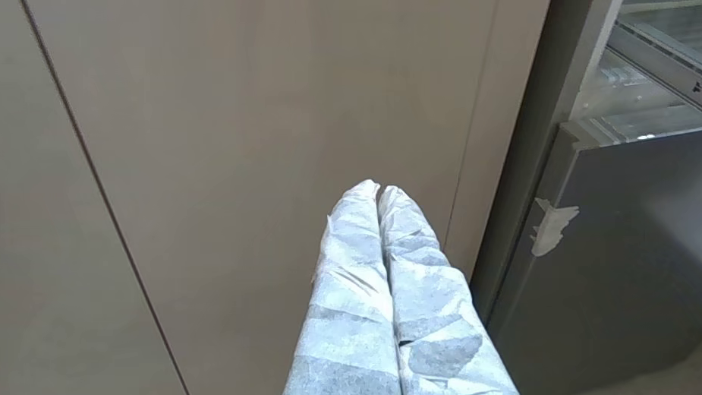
Assess if the surface at 484,77 is at a larger distance from the camera than the surface at 58,42.
Yes
The surface at 539,383 or the beige cabinet door at 189,178, which one's closer?
The beige cabinet door at 189,178
Let me know the depth of the surface at 445,107. I need it in m.
0.612 m
The beige cabinet door at 189,178 from the surface at 445,107, distance? I need it in m.
0.314 m
closer to camera: the surface at 173,141 or the surface at 84,41?
The surface at 84,41
